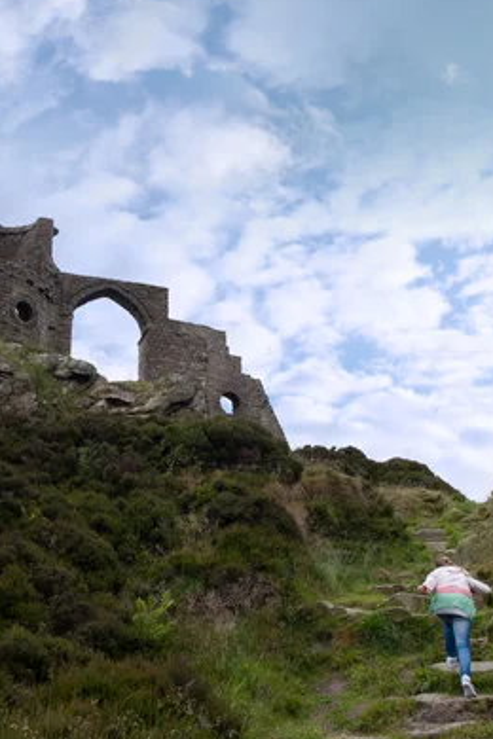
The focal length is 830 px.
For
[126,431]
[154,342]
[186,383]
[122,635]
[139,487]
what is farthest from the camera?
[154,342]

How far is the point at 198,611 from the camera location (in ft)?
36.8

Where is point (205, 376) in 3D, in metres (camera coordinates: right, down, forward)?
(-1.45, 0.25, 29.15)

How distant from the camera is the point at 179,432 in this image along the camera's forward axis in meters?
19.2

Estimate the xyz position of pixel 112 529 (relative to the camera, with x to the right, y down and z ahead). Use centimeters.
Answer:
(-217, 260, 1324)

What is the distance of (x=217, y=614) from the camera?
36.4 feet

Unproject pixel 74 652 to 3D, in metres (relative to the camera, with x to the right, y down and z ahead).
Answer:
(-1.73, 2.86, 8.14)

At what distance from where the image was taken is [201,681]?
7954mm

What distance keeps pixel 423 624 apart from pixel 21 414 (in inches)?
416

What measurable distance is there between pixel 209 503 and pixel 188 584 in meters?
3.19

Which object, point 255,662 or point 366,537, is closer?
point 255,662

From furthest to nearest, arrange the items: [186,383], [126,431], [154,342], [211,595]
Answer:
1. [154,342]
2. [186,383]
3. [126,431]
4. [211,595]

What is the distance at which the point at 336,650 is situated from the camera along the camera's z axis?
10964 millimetres

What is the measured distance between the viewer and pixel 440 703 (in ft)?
27.5

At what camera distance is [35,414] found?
1882 cm

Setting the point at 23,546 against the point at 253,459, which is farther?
the point at 253,459

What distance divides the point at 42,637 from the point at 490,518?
992cm

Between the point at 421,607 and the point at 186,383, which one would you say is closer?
the point at 421,607

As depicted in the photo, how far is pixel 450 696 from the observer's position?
343 inches

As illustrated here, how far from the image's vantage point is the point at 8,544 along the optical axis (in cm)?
1032

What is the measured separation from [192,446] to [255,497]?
137 inches

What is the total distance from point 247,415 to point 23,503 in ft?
62.4

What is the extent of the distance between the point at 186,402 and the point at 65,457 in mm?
6638
